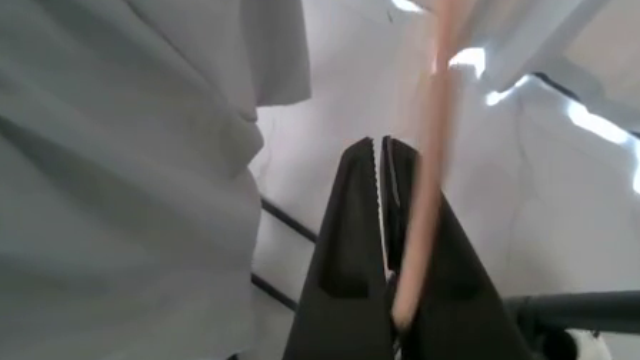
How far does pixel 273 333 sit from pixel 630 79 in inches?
38.53

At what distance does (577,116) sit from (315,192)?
0.71m

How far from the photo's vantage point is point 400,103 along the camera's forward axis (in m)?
1.13

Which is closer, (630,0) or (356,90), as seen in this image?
(630,0)

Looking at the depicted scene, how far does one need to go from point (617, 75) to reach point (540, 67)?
0.17m

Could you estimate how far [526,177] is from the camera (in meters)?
1.13

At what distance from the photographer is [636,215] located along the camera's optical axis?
3.669 feet

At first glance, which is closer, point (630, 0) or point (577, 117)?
point (630, 0)

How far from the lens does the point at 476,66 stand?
3.866 ft

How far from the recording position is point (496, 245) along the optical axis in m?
1.09

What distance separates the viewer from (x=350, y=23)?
1.15 meters

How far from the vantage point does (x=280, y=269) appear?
1019mm

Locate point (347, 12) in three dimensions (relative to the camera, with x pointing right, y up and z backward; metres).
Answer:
(0.073, 0.427, -1.154)

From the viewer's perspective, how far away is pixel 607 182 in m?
1.13

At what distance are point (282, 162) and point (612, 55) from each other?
779 millimetres

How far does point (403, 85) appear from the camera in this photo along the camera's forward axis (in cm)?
114.2

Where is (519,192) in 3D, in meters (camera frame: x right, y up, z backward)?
(0.496, -0.030, -1.119)

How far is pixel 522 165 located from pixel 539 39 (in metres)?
0.32

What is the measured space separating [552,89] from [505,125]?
16.4 cm

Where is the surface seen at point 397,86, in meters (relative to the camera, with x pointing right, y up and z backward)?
(0.197, 0.234, -1.138)

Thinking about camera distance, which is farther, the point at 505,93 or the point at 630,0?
the point at 505,93
